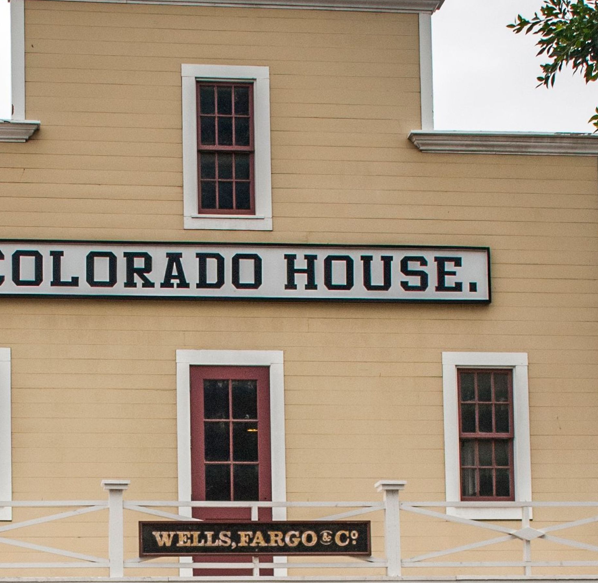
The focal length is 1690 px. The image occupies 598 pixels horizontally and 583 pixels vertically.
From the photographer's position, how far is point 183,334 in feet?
58.8

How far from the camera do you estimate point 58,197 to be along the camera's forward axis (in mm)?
17989

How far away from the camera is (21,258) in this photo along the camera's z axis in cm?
1771

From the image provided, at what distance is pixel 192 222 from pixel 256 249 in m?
0.74

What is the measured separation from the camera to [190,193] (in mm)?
18184

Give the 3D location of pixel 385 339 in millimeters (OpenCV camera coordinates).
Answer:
(929, 521, 18310)

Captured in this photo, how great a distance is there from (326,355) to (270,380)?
0.67 m

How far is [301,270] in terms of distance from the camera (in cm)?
1823

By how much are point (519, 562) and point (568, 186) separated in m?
4.33

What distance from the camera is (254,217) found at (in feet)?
60.0

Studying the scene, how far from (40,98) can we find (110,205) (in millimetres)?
1393

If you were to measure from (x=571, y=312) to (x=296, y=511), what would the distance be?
3.83 metres

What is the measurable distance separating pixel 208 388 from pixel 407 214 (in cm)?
296

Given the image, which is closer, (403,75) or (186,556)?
(186,556)

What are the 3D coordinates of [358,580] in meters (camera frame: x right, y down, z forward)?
(0.57, 2.79, 16.24)

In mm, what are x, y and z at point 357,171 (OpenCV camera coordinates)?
(641, -1315, 18625)

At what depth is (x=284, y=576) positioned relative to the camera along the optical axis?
17.4m

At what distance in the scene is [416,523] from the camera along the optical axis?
18.0 metres

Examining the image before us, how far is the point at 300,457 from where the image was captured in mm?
17870
